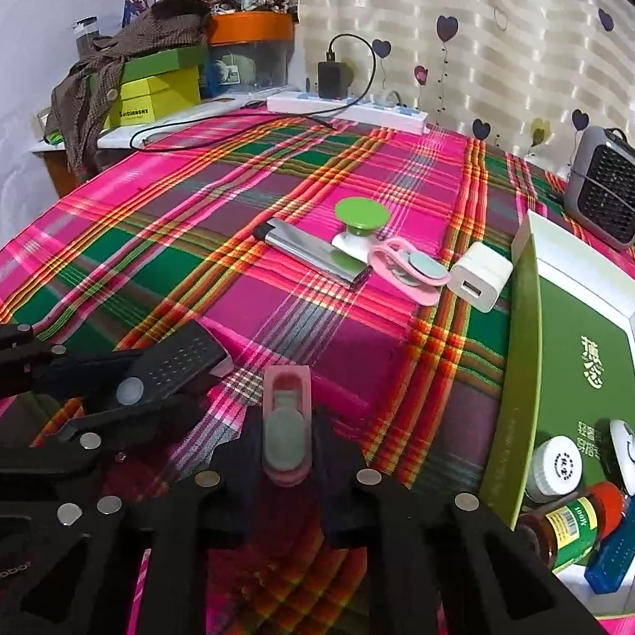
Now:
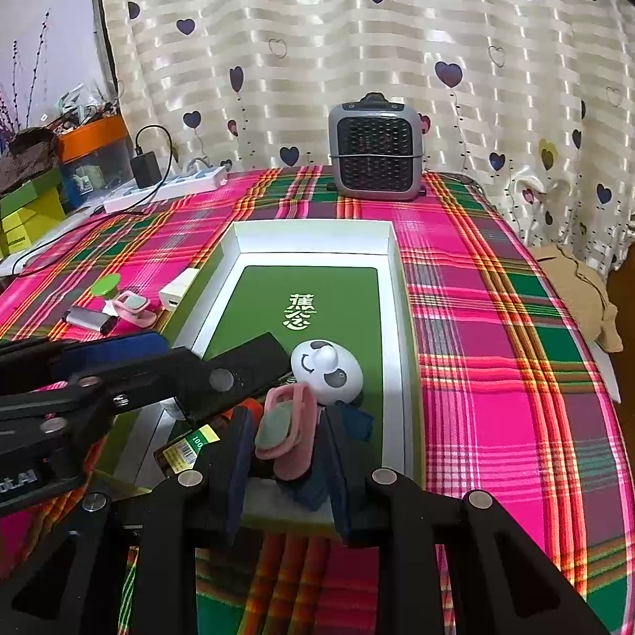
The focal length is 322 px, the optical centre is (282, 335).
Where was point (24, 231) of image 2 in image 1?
[149, 103]
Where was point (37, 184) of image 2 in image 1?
[182, 54]
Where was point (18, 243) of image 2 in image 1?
[134, 116]
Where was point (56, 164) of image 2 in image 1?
[204, 42]
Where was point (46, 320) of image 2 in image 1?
[208, 222]
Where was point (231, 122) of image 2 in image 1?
[420, 69]
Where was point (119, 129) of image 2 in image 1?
[285, 30]
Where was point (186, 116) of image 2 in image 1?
[376, 42]
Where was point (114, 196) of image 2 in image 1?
[281, 96]
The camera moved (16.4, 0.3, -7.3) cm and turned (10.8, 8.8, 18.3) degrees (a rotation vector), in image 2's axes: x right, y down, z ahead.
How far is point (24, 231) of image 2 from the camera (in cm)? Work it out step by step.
Same point in image 1: (149, 103)
Lens distortion: too large to triangulate
Estimated depth ≈ 52.5 cm
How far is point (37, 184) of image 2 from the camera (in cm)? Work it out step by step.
Same point in image 1: (182, 54)
Lens distortion: too large to triangulate
Estimated depth ≈ 49.1 cm
